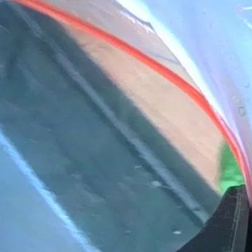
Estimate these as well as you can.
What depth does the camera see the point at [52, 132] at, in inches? 21.7in
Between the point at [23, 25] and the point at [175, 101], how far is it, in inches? 7.7in
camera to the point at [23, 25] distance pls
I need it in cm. 55.3cm
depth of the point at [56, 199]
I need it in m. 0.568m
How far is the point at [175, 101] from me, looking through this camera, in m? 0.432m
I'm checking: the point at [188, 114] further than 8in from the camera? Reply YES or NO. YES
